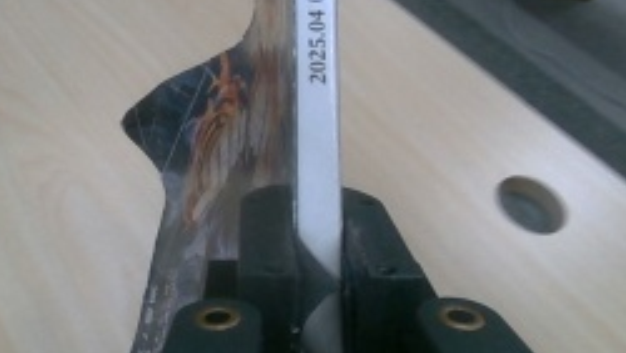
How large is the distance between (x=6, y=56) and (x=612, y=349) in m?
0.450

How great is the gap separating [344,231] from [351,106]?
341mm

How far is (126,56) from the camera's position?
16.00 inches

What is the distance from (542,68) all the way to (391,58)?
49.46 inches

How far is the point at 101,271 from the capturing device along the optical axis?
0.298 metres

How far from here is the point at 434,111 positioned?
0.439 meters

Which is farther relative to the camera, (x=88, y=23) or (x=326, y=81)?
(x=88, y=23)

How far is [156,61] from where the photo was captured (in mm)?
410

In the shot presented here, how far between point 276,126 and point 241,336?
2.11 inches

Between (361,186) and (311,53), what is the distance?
0.287m

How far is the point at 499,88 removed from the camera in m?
0.474

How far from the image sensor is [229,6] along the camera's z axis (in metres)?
0.469

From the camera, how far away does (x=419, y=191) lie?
1.264ft

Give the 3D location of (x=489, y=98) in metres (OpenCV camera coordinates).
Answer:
(0.142, -0.063, 0.463)

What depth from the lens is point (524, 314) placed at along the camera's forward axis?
0.342 metres

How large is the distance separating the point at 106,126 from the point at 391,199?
201mm

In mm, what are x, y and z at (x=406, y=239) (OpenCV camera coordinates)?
(59, 40, 358)

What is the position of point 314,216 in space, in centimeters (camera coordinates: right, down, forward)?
(0.0, 0.6, 8.8)

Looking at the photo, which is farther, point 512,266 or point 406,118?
point 406,118

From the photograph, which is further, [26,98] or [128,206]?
[26,98]

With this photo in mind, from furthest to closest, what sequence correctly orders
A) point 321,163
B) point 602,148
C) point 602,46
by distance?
point 602,46 → point 602,148 → point 321,163

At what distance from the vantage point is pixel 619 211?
415 millimetres

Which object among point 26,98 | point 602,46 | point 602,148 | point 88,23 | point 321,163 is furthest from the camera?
point 602,46
